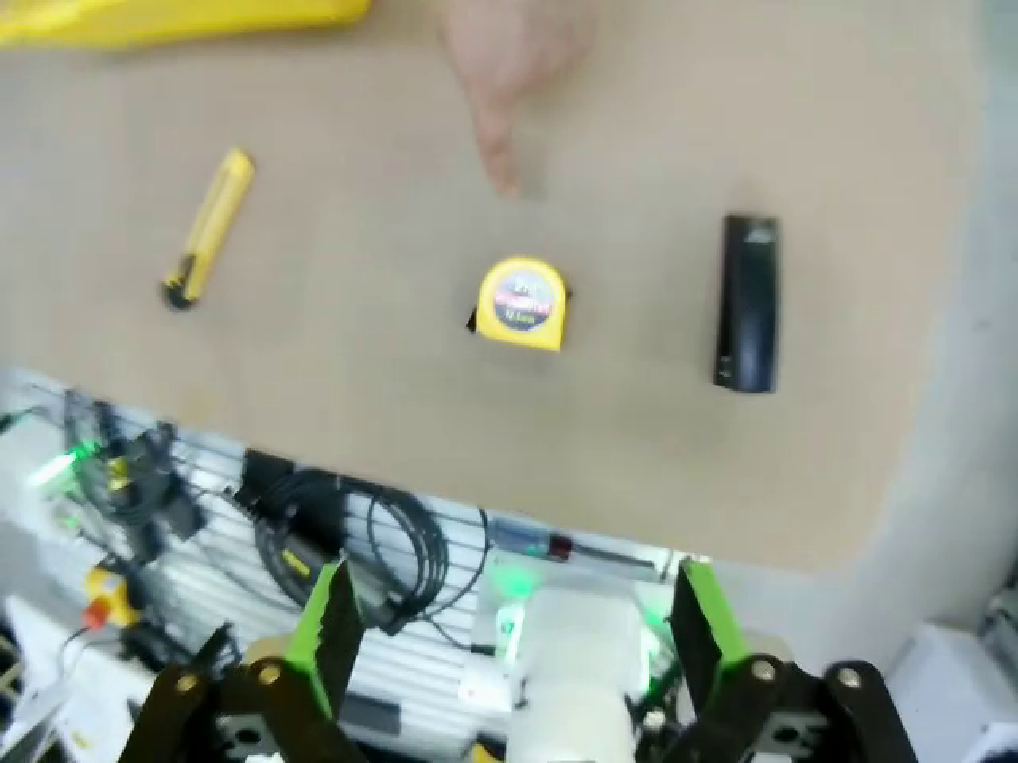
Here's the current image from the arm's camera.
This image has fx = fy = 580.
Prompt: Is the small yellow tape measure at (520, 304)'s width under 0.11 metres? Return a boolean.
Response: true

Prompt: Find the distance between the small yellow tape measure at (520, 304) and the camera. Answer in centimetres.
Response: about 38.0 centimetres

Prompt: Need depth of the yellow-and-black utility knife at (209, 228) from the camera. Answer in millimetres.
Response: about 411 millimetres

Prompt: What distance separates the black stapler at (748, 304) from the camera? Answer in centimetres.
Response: about 33.8 centimetres

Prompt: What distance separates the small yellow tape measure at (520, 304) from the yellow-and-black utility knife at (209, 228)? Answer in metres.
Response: about 0.263 metres

